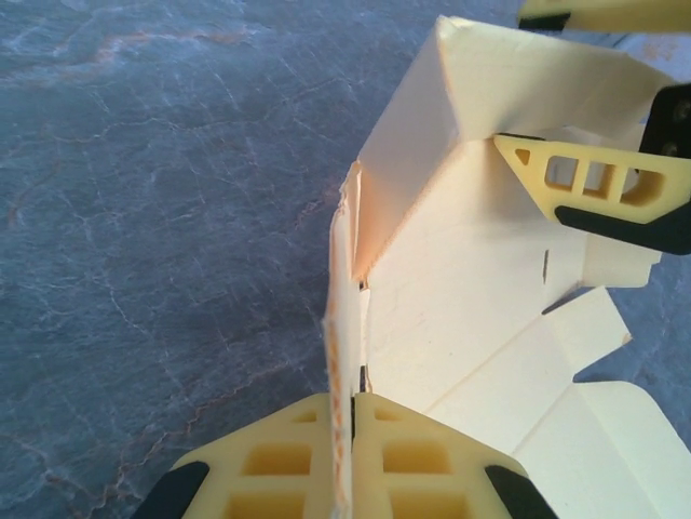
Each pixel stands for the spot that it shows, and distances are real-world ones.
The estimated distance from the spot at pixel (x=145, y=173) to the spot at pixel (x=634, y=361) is 305 millimetres.
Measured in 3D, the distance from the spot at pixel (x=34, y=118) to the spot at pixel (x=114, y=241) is 55 millimetres.
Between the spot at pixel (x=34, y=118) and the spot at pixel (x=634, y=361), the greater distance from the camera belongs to the spot at pixel (x=634, y=361).
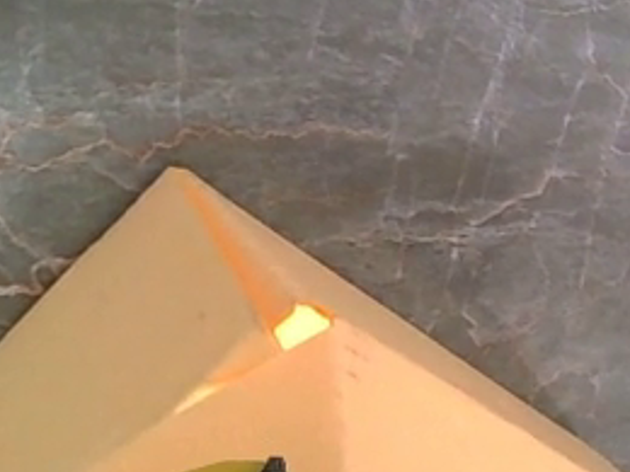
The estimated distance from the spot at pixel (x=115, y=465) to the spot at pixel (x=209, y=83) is 54 millimetres.
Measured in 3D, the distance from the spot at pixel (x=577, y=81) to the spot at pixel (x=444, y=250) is 41 millimetres.
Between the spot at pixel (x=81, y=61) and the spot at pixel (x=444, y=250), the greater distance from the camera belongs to the spot at pixel (x=444, y=250).
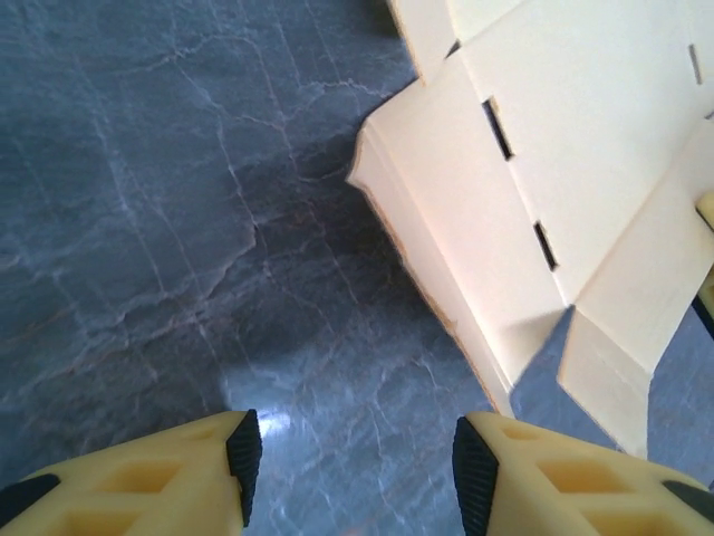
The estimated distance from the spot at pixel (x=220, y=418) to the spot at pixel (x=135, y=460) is 17 millimetres.
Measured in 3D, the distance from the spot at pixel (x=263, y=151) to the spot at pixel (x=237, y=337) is 41 millimetres.
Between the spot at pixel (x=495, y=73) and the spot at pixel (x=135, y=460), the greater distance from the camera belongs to the spot at pixel (x=495, y=73).
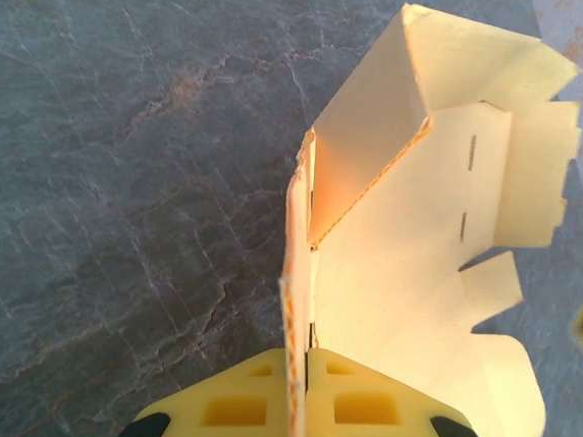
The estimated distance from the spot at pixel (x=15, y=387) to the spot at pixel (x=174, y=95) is 102 millimetres.
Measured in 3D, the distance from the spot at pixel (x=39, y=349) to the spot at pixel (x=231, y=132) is 98 millimetres.
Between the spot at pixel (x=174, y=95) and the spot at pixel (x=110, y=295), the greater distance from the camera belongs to the spot at pixel (x=174, y=95).
